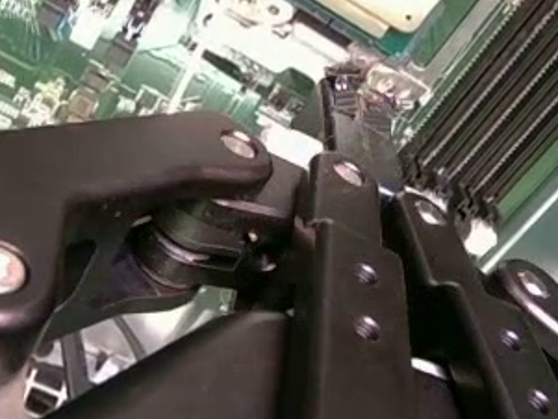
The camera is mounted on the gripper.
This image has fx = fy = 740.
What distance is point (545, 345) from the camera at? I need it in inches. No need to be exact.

About 5 inches.

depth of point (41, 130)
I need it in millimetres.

About 95 millimetres.

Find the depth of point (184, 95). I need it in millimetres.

About 224 millimetres.

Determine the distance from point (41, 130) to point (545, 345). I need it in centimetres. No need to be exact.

About 8 centimetres.

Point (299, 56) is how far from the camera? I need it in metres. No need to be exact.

About 0.21 metres.

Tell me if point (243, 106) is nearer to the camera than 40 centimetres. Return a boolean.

True

